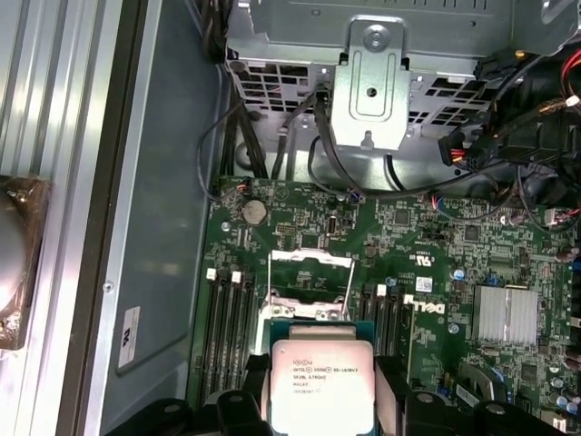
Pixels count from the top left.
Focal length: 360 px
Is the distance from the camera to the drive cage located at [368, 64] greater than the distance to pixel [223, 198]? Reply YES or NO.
NO
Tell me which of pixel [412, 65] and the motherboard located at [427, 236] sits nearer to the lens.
pixel [412, 65]
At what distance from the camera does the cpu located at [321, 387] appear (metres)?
0.144
